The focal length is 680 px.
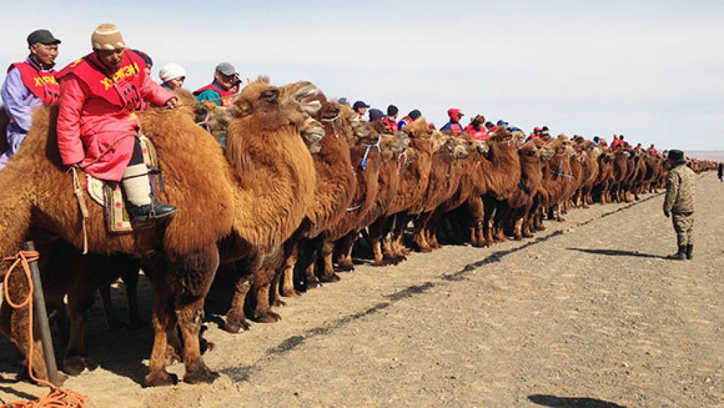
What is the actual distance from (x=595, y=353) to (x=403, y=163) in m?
5.60

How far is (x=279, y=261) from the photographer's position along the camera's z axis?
7875mm

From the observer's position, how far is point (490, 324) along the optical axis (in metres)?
7.73

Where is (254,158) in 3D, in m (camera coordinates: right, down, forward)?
(-0.90, -0.38, 5.69)

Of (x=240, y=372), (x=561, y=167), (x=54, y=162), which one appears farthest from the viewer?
(x=561, y=167)

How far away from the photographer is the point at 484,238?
15.6 meters

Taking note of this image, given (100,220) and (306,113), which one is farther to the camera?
(306,113)

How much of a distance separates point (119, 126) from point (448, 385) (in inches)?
131

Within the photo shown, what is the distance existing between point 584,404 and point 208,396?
289cm

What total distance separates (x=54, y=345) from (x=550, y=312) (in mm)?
5603

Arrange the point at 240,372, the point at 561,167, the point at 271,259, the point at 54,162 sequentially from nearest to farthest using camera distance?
the point at 54,162, the point at 240,372, the point at 271,259, the point at 561,167

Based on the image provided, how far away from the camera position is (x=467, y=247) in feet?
48.0

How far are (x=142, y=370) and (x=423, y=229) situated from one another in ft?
28.6

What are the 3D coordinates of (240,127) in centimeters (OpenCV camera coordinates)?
(-104, -66, 584)

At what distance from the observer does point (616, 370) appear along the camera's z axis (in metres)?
6.11

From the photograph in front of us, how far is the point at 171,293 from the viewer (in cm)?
549

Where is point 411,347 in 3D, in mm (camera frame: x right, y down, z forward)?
(486, 1419, 6727)

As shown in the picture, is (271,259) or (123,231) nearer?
(123,231)

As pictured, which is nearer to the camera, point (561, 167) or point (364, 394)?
point (364, 394)

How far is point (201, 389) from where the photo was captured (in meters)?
5.38

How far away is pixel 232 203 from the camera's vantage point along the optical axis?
5.46m

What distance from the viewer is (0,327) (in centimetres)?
532

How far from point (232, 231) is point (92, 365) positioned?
1794mm
